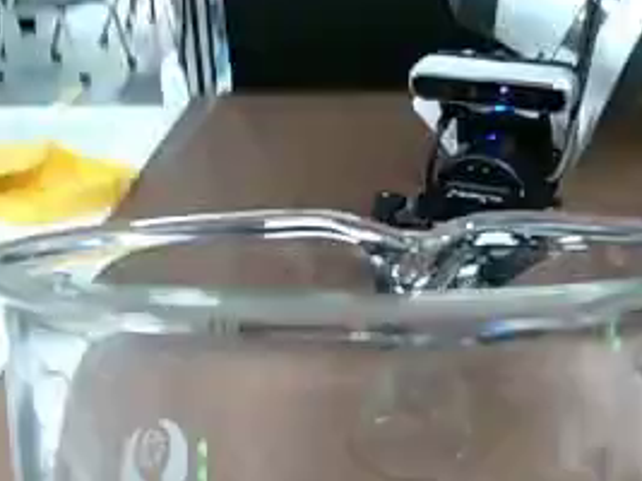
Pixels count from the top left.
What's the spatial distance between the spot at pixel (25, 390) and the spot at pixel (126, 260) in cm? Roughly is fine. 6 centimeters
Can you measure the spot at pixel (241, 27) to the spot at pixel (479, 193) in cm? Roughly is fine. 99 centimeters
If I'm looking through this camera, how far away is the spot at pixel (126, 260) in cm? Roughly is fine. 18 centimeters
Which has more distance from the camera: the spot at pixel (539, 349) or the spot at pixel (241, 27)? the spot at pixel (241, 27)
